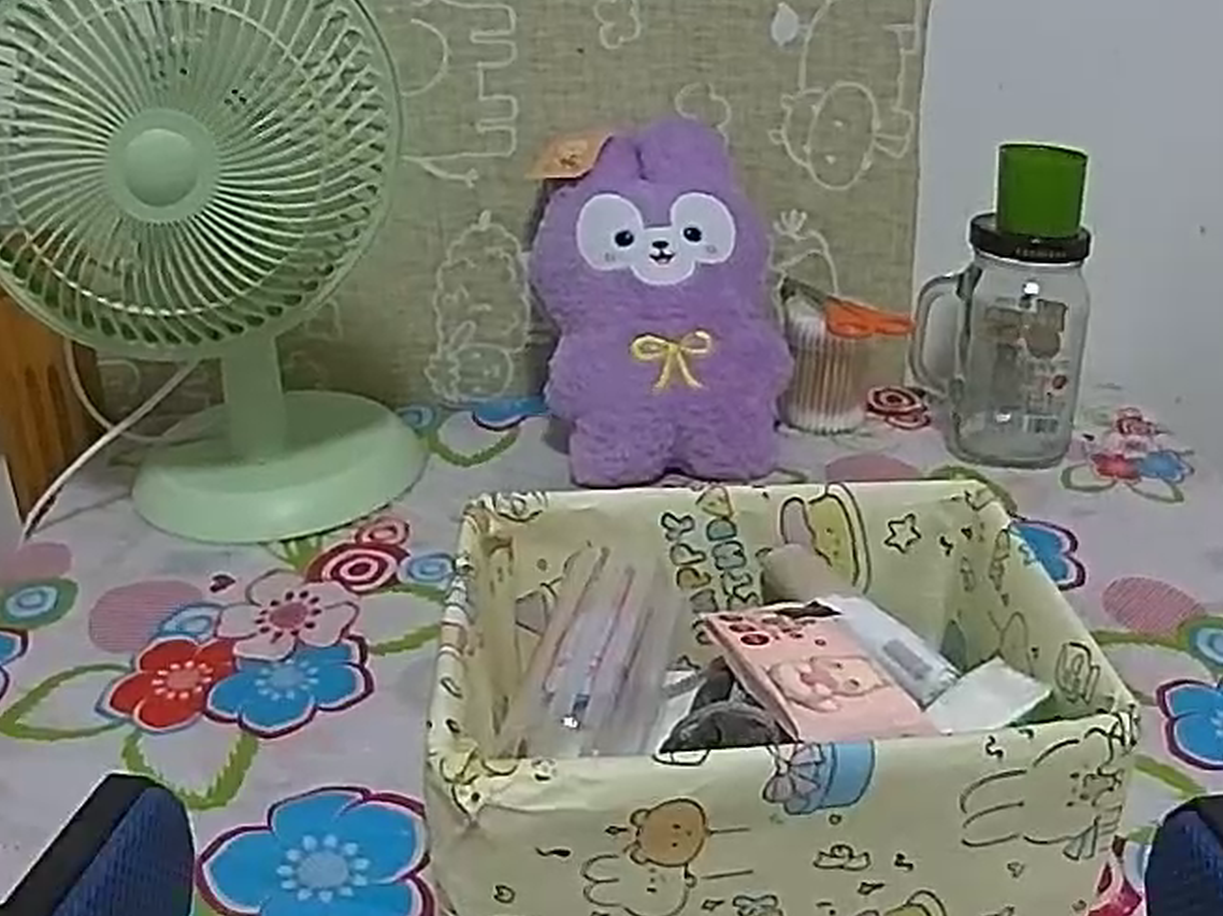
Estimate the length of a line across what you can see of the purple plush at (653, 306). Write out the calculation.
Physical size ≈ 12.3 cm
Edges: (555, 319), (768, 291)
Size in the image = √((768 - 555)² + (319 - 291)²) = 215 px
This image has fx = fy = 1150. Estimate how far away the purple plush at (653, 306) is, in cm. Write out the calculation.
Distance = focal length × physical size / size in the image = 1150 × 12.3 / 215 = 65.8 cm
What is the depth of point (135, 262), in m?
0.476
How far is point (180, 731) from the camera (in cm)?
43.7
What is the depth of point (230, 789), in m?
0.406
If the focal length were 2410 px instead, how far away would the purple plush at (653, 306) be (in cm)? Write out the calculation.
Distance = focal length × physical size / size in the image = 2410 × 12.3 / 215 = 137.9 cm
